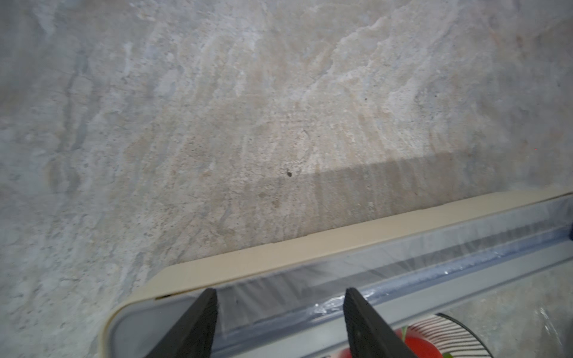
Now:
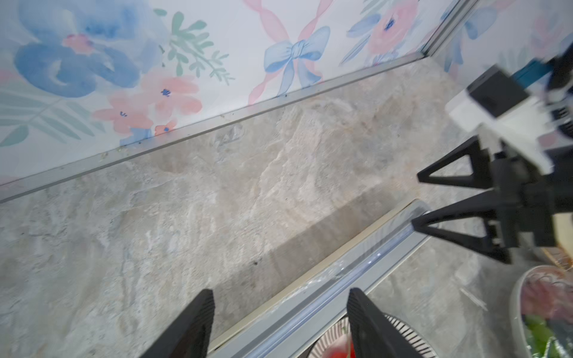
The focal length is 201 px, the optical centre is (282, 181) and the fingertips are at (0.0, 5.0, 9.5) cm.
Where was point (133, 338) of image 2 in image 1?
[67, 200]
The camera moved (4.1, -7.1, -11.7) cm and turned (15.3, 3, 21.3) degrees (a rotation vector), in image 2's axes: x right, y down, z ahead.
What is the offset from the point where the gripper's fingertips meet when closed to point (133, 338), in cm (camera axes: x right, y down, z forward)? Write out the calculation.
Match in image 1: (67, 200)
Lens distortion: small
Corrected for the turn = (67, 200) rotated by (-15.3, -3, -21.3) degrees = (50, 357)
Disparity in x = 50 − 133 = -83 px
Pixels from centre = 50 − 282 = -232 px
Depth = (focal length × move right − pixels from centre × move ahead) ÷ disparity = (201 × 4.1 − (-232) × (-11.7)) ÷ (-83) = (824.1 − 2714.4) ÷ (-83) = -1890.3 ÷ (-83) = 22.8 cm
Right of the camera ≈ -17.0 cm
Down from the camera ≈ 16.7 cm
From the fingertips = (right, down, depth) − fingertips = (-17.0, 16.7, 22.8) − (0.0, 5.0, 9.5) = (-17.0, 11.7, 13.3) cm
Between the fingers? no
